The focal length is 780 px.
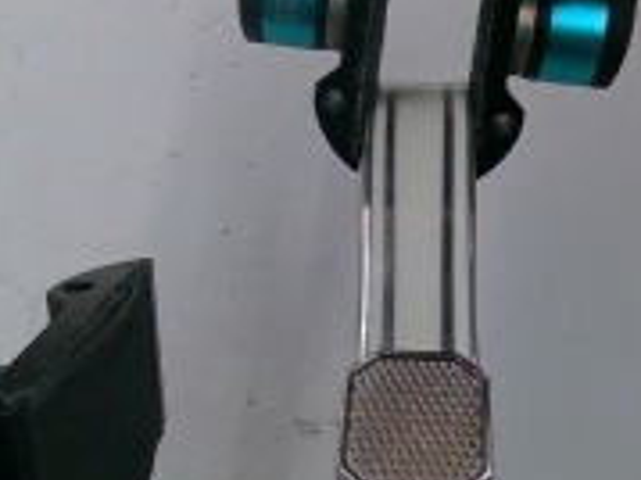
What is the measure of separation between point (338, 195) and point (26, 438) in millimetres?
238

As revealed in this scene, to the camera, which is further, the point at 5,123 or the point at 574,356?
the point at 5,123

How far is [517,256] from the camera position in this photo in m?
0.28

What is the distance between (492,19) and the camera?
4.96 inches

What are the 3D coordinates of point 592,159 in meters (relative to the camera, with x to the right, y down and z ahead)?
(0.107, -0.032, 0.304)

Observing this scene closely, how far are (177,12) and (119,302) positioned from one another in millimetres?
293

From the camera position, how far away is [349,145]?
0.14 m

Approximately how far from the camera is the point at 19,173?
12.70 inches

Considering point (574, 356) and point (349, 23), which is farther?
point (574, 356)

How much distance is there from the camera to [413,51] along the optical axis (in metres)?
0.34

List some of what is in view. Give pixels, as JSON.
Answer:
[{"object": "strip", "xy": [413, 256]}]

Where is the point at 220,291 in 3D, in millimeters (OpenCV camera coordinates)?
(-37, 19, 288)

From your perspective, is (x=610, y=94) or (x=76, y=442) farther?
(x=610, y=94)

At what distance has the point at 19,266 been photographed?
0.30 meters

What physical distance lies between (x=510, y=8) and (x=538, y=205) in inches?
7.09

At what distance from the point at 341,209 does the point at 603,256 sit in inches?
3.90

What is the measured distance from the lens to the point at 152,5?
1.203 feet

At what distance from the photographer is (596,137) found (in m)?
0.31
